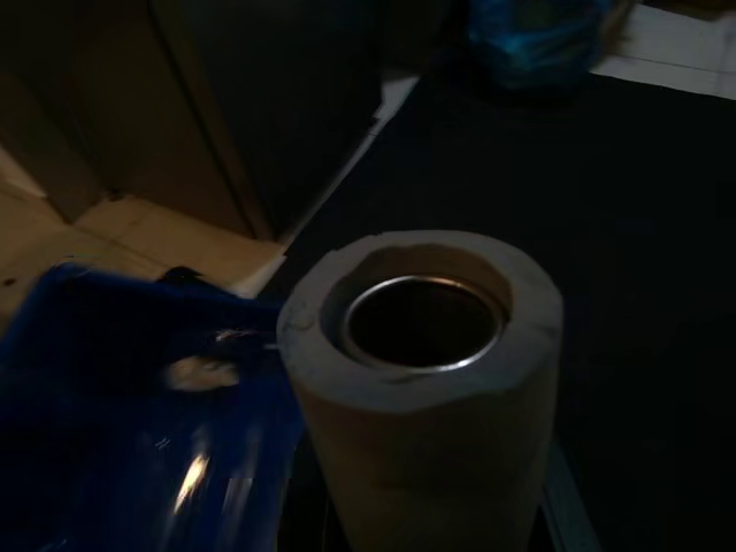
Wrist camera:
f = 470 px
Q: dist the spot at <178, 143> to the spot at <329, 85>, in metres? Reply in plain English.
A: The distance of the spot at <178, 143> from the spot at <329, 85> is about 0.311 metres.
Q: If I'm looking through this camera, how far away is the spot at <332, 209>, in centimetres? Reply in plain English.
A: Seen from the camera, the spot at <332, 209> lies at a depth of 101.8 centimetres.
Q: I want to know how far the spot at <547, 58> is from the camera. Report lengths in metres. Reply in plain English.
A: The spot at <547, 58> appears at a camera distance of 1.063 metres.
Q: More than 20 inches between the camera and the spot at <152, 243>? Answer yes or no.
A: yes
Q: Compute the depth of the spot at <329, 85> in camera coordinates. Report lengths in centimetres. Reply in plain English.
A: Measured from the camera, the spot at <329, 85> is 92.7 centimetres away.
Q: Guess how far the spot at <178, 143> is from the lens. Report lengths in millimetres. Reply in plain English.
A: The camera is separated from the spot at <178, 143> by 825 millimetres.
